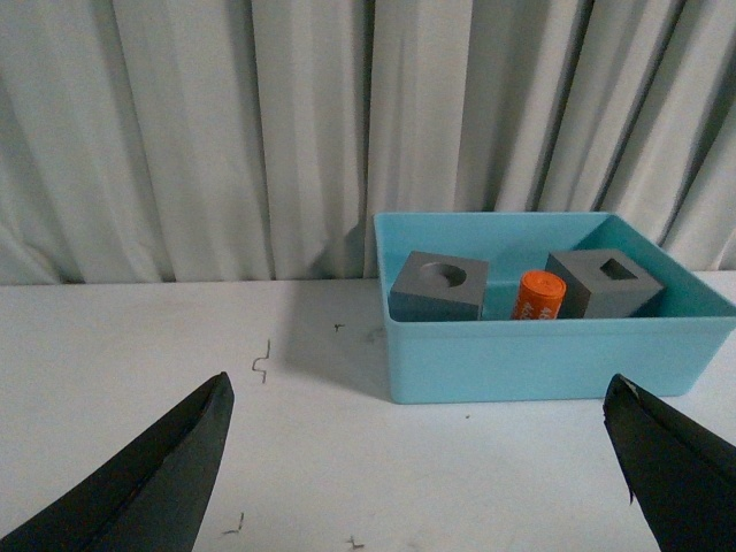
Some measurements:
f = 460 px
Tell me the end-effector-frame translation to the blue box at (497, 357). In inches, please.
Right by 4.2 inches, down by 7.4 inches and forward by 9.4 inches.
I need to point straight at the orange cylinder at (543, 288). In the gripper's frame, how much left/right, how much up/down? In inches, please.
Right by 6.5 inches and down by 6.3 inches.
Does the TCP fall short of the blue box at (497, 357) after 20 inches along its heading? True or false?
False.
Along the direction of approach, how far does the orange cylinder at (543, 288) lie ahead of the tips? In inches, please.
Approximately 12.2 inches.
